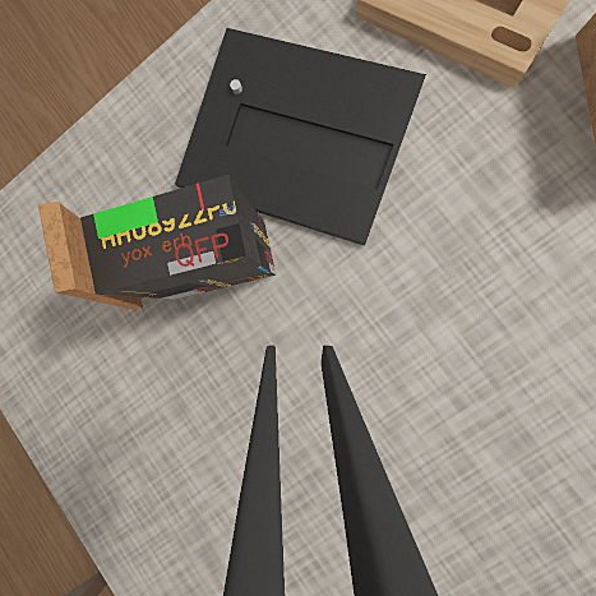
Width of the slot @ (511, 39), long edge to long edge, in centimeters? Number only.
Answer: 1.1
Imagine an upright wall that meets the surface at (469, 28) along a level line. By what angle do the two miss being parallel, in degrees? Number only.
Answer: 90
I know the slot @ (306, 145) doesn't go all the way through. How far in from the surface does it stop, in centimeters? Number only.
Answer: 0.4
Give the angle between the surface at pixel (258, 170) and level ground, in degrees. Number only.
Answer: 0
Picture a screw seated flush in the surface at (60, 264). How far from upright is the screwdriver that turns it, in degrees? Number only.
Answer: 15
